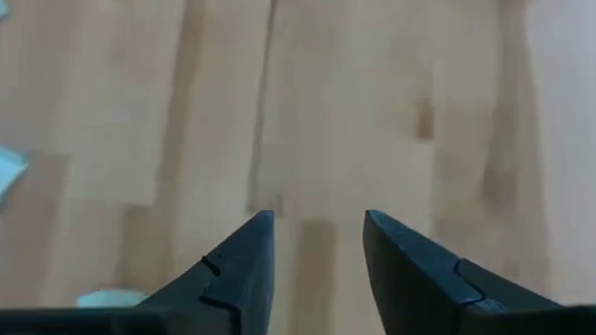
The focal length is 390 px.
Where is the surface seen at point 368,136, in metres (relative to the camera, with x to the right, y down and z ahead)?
(0.034, -0.016, 0.191)

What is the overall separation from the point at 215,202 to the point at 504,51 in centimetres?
16.6

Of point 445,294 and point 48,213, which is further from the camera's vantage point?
point 48,213

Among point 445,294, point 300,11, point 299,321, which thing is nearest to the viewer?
point 445,294

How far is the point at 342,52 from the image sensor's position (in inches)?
7.75

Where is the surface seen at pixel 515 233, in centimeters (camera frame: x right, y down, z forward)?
(10.5, 3.2, 18.8)

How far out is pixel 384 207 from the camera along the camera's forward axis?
0.611 feet

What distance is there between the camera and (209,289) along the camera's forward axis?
6.2 centimetres

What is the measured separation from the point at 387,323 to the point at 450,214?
0.110m

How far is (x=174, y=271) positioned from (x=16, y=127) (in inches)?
4.06

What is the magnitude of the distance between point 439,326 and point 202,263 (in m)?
0.044

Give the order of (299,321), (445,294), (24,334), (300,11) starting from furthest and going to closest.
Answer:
1. (300,11)
2. (299,321)
3. (445,294)
4. (24,334)

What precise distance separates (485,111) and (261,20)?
0.403 feet

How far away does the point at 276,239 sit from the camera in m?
0.181

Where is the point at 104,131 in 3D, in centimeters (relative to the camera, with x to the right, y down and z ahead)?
(-9.3, -1.7, 18.4)

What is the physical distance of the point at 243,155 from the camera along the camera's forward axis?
18.6 centimetres

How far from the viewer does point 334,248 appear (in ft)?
0.596

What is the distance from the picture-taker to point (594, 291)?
186 millimetres

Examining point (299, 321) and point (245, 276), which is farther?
point (299, 321)

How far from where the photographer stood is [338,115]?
192mm

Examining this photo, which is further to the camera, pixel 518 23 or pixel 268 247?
pixel 518 23

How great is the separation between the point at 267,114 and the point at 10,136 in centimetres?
12.3

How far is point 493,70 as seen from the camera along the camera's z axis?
20.0 cm
